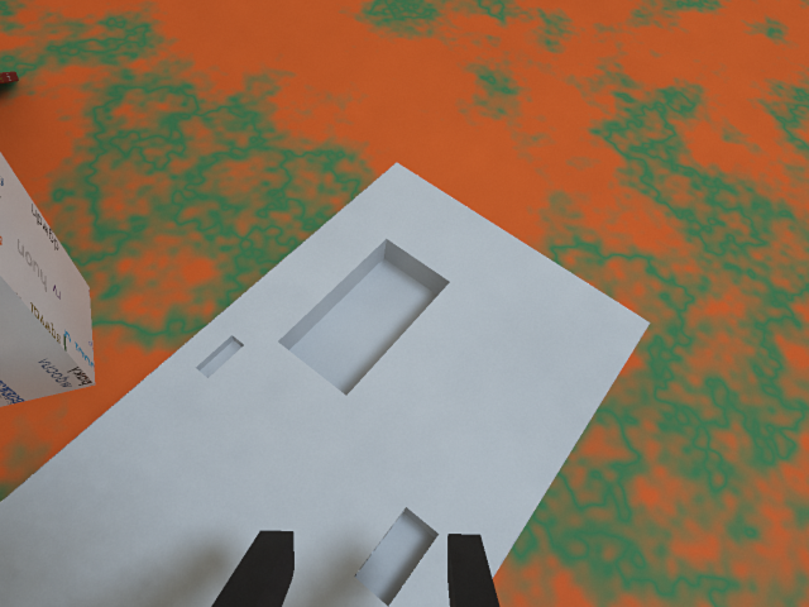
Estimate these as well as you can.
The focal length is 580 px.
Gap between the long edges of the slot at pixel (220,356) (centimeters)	0.6 cm
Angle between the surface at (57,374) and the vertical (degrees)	0°
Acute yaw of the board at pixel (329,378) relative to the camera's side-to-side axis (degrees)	52°
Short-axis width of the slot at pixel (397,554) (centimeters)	1.2 cm
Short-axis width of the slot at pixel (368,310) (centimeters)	2.9 cm
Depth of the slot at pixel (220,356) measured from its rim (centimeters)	0.4 cm
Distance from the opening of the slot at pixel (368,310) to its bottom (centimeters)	1.2 cm
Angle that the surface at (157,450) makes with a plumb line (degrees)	90°
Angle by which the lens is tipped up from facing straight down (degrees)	32°
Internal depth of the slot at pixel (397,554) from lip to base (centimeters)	0.7 cm
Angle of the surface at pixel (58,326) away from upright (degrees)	0°
